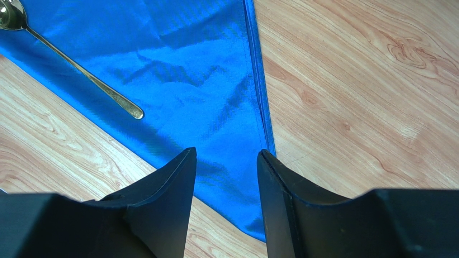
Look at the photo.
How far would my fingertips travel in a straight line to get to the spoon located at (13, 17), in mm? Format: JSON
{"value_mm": 273}
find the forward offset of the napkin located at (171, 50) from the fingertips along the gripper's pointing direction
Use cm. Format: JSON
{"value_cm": 13.4}
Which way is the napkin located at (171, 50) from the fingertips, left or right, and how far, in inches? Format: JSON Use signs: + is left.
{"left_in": 2.3}
